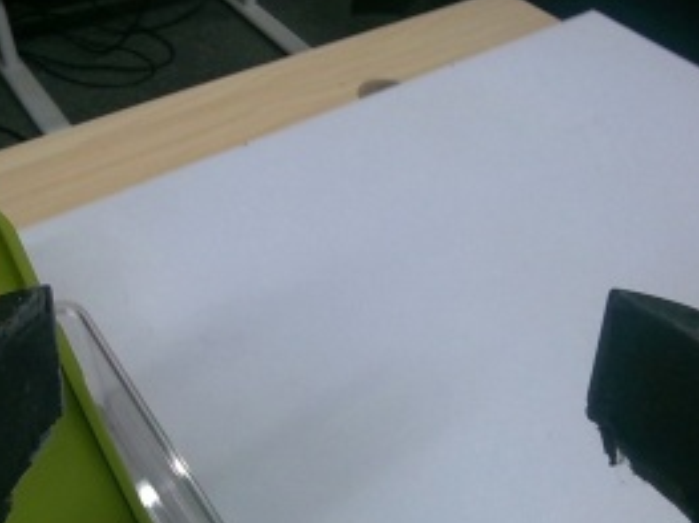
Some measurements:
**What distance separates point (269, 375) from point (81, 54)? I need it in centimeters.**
163.1 cm

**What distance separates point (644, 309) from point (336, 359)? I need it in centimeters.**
21.0 cm

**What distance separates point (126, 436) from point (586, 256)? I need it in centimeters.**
27.9 cm

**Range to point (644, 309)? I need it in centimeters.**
8.5 cm

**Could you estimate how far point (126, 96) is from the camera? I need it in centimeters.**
149.2 cm

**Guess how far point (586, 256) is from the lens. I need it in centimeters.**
36.4 cm

